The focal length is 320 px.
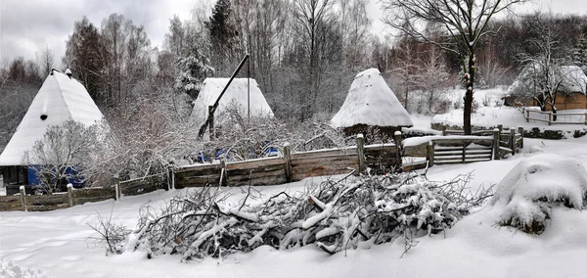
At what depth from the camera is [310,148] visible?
535 inches

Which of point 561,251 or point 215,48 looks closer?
point 561,251

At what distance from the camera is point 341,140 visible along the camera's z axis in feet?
43.5

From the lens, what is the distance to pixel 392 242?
3514 millimetres

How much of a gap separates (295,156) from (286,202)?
587cm

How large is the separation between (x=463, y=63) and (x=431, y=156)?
27.3ft

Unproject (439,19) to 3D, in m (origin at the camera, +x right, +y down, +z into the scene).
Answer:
(7.72, -6.32, 17.00)

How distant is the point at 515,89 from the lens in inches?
1240

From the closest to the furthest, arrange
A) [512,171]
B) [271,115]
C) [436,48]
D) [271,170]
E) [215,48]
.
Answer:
[512,171]
[271,170]
[271,115]
[215,48]
[436,48]

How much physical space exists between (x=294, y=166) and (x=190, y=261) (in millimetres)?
6842

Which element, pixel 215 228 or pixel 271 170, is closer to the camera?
pixel 215 228

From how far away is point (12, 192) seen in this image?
55.8 feet

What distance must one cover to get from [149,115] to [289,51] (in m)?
27.5

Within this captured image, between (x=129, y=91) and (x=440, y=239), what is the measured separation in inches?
1638

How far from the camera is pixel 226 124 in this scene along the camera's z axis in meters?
14.3

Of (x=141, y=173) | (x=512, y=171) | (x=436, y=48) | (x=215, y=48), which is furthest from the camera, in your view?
(x=436, y=48)

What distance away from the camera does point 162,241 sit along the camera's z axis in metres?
4.26

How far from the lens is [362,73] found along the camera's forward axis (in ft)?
69.2

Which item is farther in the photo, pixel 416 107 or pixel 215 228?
pixel 416 107

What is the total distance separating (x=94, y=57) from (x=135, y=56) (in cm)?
478

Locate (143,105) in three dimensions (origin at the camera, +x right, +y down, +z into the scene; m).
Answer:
(-6.35, -1.43, 13.62)

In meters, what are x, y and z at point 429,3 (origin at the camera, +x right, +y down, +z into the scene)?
(7.16, -7.11, 16.91)

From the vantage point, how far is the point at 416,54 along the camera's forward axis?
156 ft
